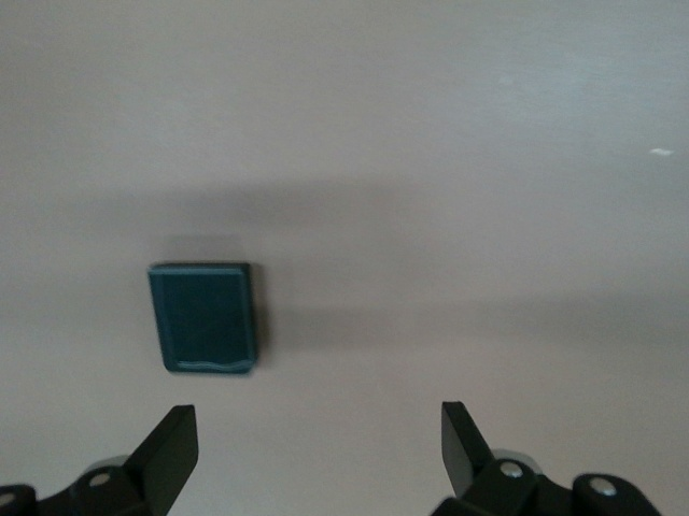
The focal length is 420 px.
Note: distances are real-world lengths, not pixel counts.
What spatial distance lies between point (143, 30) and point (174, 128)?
0.061 meters

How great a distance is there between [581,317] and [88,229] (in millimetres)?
346

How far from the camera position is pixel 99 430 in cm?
34.8

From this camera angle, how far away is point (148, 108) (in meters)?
0.272

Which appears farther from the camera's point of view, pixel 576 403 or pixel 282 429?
pixel 282 429

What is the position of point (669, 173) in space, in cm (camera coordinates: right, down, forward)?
(18.5, -5.0, 23.7)

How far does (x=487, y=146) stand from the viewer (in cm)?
24.9

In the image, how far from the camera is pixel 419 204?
0.263m

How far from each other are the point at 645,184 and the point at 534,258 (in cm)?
7.4

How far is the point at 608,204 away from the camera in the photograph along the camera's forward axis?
0.246 m

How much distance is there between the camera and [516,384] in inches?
11.18

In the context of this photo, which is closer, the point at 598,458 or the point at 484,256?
the point at 484,256

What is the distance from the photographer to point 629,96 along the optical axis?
23.1cm

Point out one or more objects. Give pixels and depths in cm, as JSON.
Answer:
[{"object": "phone", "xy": [202, 316], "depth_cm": 28.7}]

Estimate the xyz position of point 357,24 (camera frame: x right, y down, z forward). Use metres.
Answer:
(0.006, -0.138, 0.242)

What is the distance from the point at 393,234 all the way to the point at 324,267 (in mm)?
51

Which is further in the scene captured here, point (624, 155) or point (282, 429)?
point (282, 429)

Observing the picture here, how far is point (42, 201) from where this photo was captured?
0.300 m
